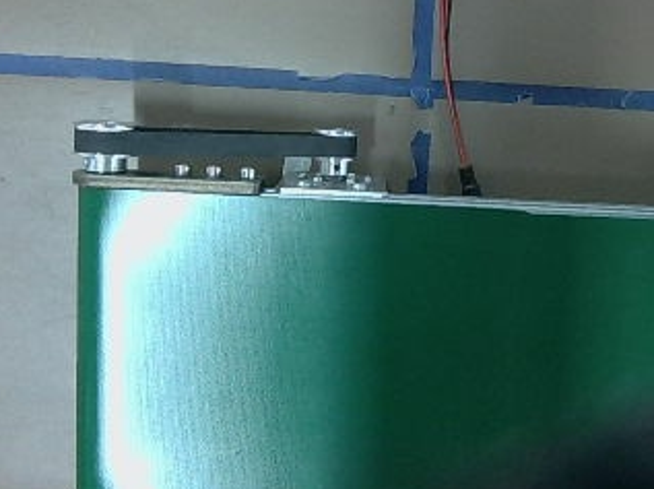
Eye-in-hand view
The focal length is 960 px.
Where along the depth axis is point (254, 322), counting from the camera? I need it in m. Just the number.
0.428
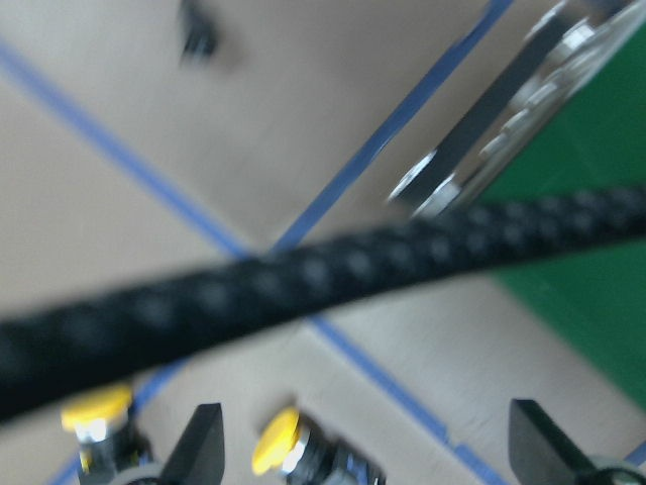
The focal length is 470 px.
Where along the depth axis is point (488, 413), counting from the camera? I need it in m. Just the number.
0.291
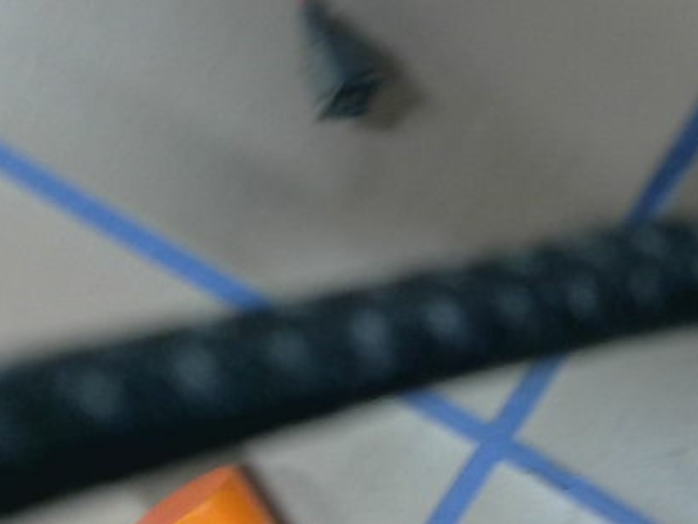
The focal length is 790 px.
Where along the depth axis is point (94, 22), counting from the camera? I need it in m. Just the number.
0.270
